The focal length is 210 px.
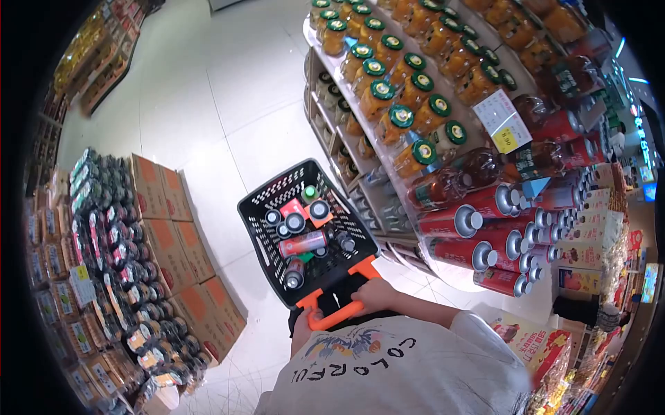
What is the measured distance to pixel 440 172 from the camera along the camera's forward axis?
1.594 feet

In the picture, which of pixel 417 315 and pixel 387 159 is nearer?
pixel 417 315

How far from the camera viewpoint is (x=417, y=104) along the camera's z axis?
0.527 metres

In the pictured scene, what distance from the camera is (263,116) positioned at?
1.308 metres

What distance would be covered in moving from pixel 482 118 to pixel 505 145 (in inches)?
3.54

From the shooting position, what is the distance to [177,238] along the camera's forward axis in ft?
2.970

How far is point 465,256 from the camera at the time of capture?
0.476 meters

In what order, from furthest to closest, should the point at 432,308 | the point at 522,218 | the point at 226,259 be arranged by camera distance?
the point at 226,259, the point at 522,218, the point at 432,308

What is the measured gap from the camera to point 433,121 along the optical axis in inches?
20.84

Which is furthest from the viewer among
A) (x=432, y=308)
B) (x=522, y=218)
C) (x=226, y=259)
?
(x=226, y=259)

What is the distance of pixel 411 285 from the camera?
4.527 ft

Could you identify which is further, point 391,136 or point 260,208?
point 260,208

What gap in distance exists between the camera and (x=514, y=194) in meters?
0.385

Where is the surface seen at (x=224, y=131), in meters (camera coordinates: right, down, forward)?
(-0.903, -0.612, 1.280)

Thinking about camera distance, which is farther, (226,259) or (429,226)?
(226,259)

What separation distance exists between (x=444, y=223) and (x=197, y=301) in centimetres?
112.1

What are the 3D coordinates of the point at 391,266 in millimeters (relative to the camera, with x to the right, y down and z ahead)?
(270, 327, 1294)

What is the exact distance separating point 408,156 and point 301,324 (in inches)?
20.83

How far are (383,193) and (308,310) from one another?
572 mm

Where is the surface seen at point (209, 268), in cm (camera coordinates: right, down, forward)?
(-89.0, 34.1, 112.1)

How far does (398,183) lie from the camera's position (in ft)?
2.086

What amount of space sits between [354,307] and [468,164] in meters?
0.458

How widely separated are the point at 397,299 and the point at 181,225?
128.6cm
